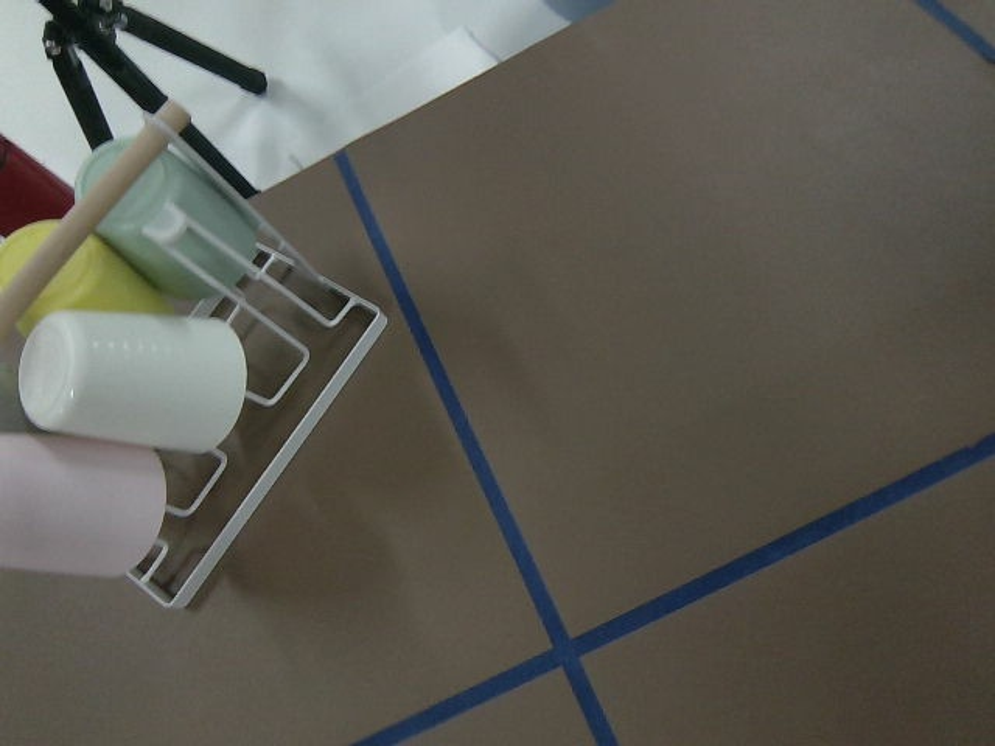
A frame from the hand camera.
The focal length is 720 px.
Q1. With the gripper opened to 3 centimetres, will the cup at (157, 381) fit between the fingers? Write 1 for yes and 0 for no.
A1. 0

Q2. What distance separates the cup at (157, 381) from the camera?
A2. Roughly 35.2 centimetres.

